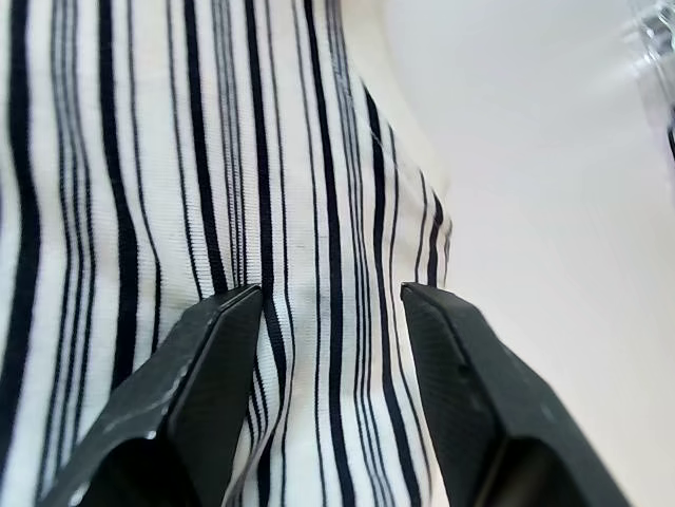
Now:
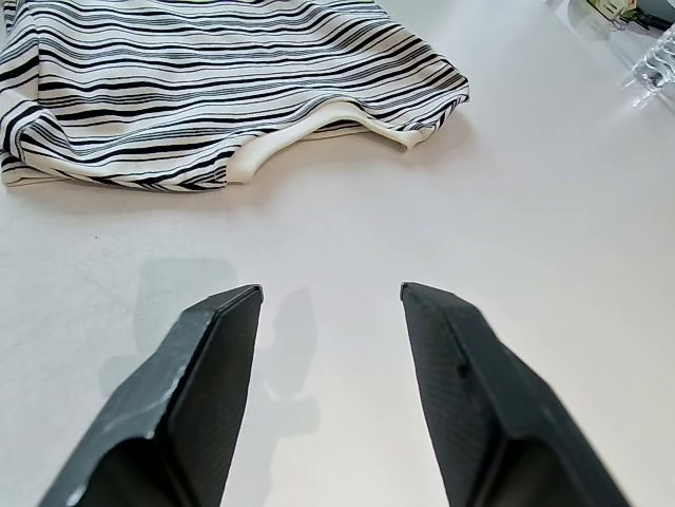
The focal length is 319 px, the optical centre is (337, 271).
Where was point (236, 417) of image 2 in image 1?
on the gripper
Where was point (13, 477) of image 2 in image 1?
out of view
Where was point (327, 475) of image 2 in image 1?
out of view
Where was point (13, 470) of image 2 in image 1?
out of view
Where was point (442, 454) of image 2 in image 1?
on the gripper
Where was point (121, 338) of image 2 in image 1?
out of view
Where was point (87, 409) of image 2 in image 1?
out of view
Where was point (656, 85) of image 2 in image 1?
out of view
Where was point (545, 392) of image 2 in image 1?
on the gripper
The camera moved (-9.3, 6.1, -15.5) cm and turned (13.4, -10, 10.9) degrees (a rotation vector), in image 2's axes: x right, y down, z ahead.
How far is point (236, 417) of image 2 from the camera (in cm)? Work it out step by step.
In image 1: it moves with the camera, so can't triangulate
Estimated depth: about 8.1 cm
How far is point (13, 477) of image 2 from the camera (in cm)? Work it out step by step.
In image 1: out of view, so can't triangulate
Estimated depth: about 11.5 cm
